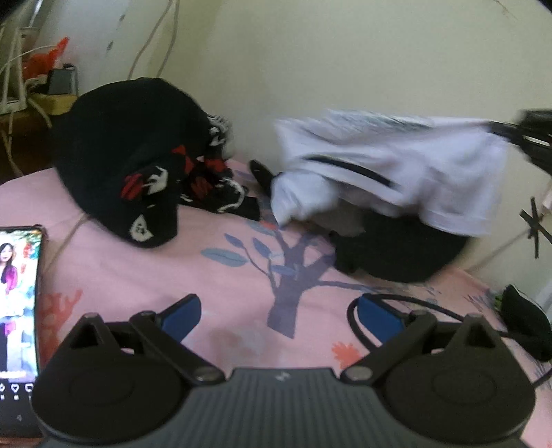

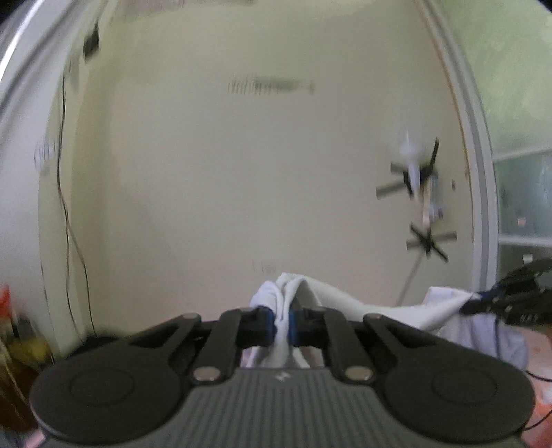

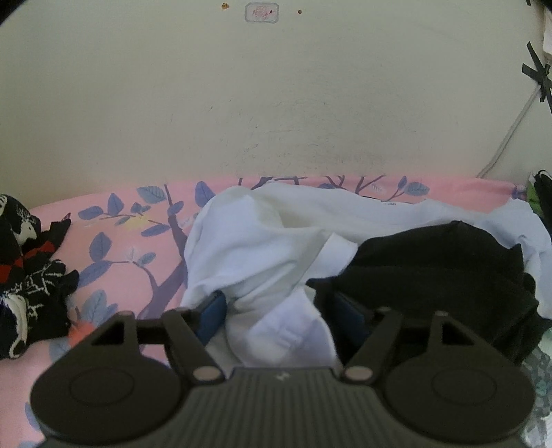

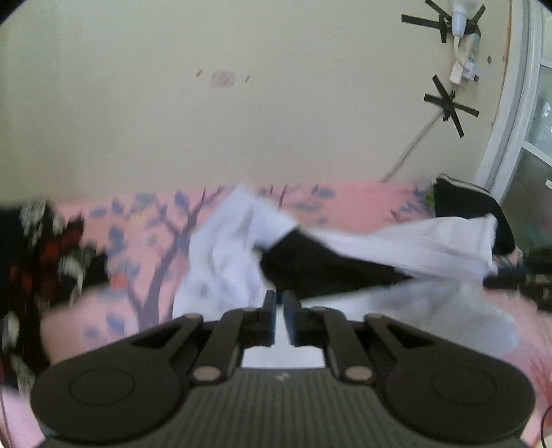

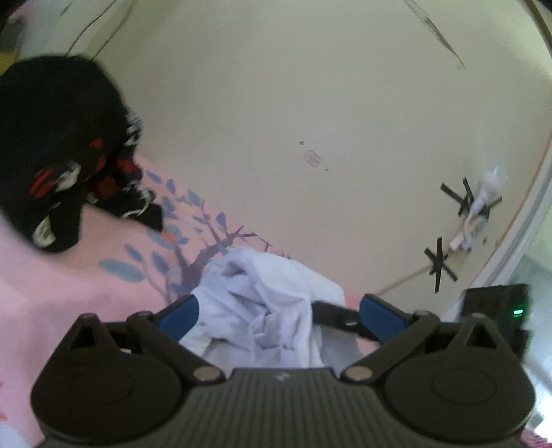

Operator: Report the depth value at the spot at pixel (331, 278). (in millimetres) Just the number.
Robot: 631
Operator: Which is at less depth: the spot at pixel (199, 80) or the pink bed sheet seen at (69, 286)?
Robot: pink bed sheet seen at (69, 286)
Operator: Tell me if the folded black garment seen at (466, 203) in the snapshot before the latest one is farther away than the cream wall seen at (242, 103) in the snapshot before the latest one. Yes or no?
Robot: yes
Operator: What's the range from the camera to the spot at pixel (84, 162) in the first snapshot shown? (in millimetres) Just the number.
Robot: 185
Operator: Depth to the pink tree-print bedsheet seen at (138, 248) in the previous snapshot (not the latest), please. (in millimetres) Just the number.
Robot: 312
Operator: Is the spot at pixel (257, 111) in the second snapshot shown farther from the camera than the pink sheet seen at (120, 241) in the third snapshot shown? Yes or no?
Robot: yes
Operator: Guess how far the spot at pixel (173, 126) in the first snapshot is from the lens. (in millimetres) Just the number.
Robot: 249
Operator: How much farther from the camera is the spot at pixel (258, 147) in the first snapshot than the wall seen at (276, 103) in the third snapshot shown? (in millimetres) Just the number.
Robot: 247
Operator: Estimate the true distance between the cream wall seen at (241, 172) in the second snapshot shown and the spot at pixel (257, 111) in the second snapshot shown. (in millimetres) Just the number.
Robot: 185
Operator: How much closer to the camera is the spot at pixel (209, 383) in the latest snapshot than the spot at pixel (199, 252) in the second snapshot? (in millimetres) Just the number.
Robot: 578
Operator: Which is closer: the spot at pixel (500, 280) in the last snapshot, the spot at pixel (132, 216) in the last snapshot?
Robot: spot at pixel (132, 216) in the last snapshot
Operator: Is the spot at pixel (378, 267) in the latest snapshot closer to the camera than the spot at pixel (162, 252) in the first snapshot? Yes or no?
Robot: no
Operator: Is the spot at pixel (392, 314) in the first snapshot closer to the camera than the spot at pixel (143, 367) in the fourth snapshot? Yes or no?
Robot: no
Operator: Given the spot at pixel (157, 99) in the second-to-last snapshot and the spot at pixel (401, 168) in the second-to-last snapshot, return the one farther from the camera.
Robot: spot at pixel (401, 168) in the second-to-last snapshot
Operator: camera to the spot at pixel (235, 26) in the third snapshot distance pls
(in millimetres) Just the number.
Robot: 197
